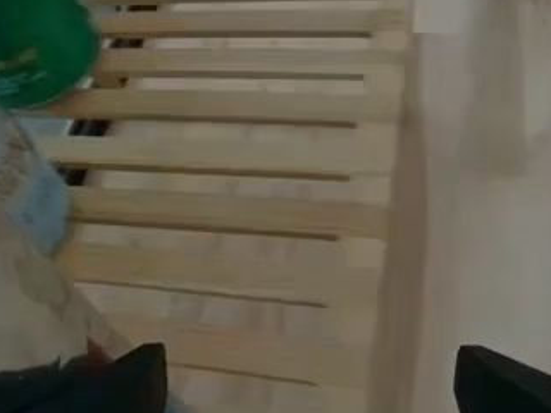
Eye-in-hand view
end effector move to the green can (L/R, U/D, F/B)	left by 109 millimeters; up by 78 millimeters; forward by 136 millimeters
